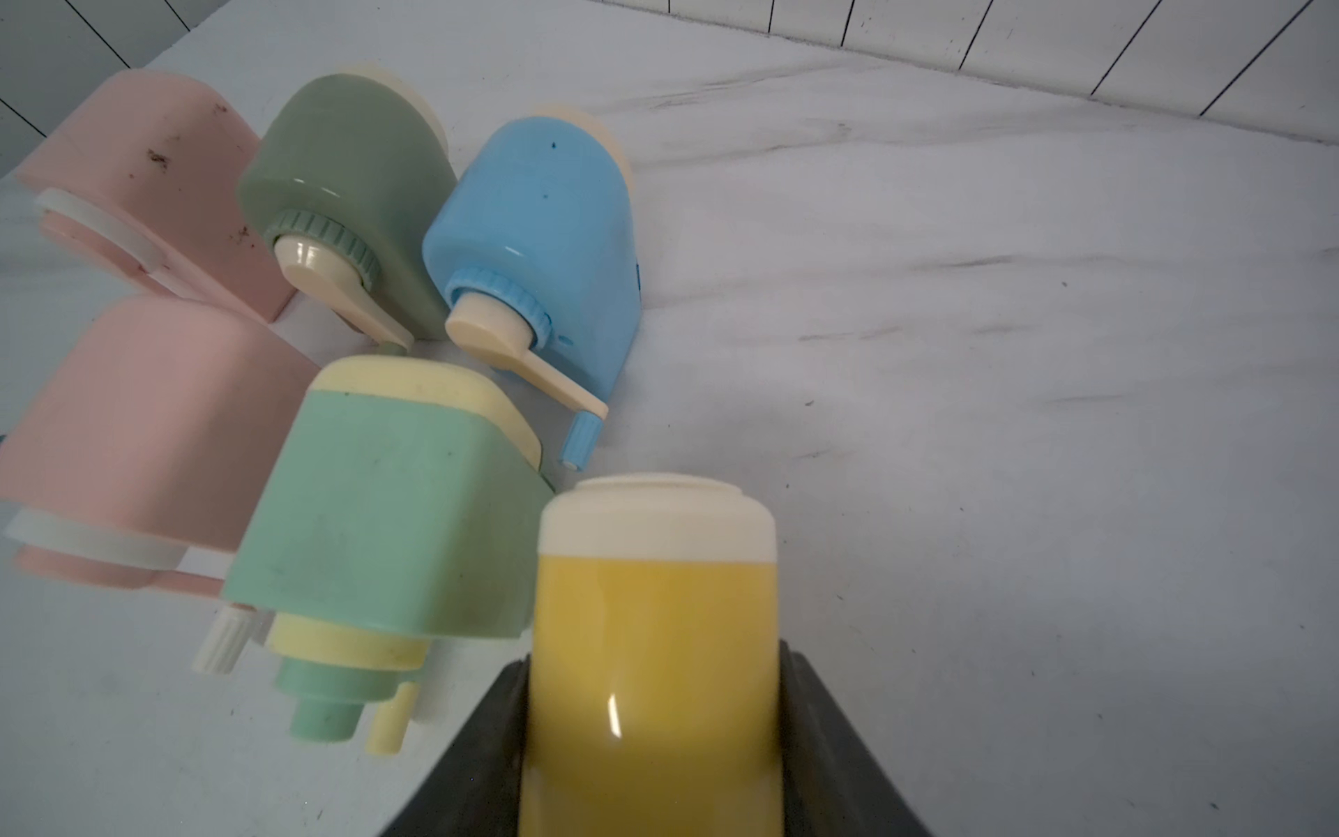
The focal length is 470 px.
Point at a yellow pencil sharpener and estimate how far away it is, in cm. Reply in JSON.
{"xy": [657, 637], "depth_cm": 7.2}
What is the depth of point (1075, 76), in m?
0.277
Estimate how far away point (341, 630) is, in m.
0.102
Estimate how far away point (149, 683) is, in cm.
16.7
